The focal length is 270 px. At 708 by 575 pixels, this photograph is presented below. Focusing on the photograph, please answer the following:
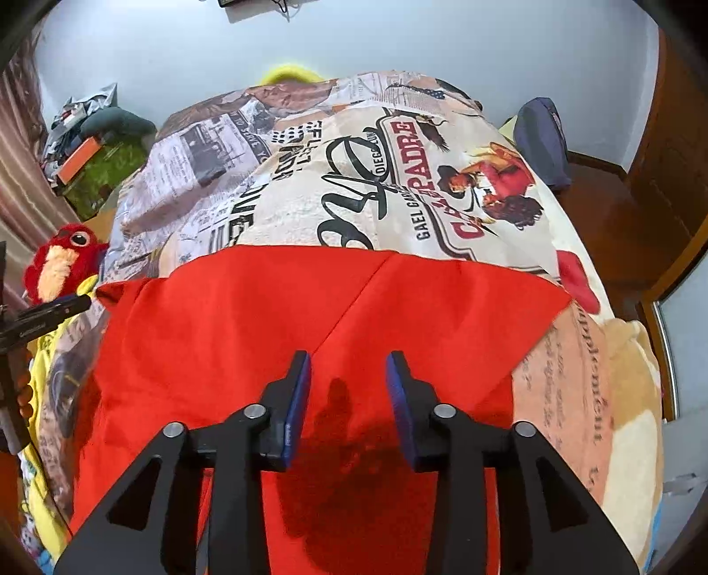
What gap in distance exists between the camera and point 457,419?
7.0 cm

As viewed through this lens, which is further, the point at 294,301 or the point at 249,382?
the point at 294,301

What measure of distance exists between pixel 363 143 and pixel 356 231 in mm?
179

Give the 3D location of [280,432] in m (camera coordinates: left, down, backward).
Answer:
(0.019, 0.041, -0.070)

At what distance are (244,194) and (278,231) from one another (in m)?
0.11

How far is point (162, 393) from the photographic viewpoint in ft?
0.50

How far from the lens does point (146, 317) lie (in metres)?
0.20

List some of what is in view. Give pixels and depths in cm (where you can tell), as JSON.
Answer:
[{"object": "green mat", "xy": [105, 173]}, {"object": "red plush bird", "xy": [61, 261]}, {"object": "dark blue bag", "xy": [544, 141], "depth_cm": 79.7}, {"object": "orange box", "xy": [79, 159]}, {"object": "red garment", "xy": [275, 319], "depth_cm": 17.5}, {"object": "bedspread", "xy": [447, 186], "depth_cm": 33.0}]

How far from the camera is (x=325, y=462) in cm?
12.8

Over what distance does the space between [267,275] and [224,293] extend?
35mm

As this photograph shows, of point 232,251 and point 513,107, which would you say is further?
point 513,107

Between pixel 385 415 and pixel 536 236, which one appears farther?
pixel 536 236

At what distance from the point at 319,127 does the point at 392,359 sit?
1.311ft

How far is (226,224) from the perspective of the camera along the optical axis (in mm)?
293

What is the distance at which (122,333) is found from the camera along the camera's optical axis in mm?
186

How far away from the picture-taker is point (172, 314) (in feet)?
0.66

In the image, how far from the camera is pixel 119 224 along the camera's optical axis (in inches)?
15.04

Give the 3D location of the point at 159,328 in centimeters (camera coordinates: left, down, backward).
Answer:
(15.9, 3.2, -19.2)
